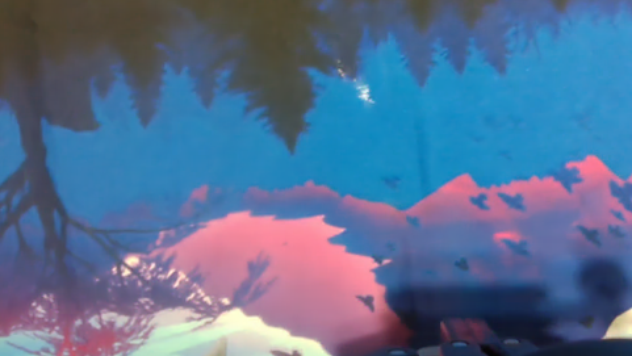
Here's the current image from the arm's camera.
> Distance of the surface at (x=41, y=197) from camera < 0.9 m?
yes
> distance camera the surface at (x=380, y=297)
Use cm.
The surface at (x=380, y=297) sits about 36 cm away.
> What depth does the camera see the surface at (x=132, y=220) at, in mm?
It's about 378 mm away.
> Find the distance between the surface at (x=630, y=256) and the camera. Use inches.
14 in from the camera.
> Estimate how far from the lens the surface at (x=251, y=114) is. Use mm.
That's 369 mm.
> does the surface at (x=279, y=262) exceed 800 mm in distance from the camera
no
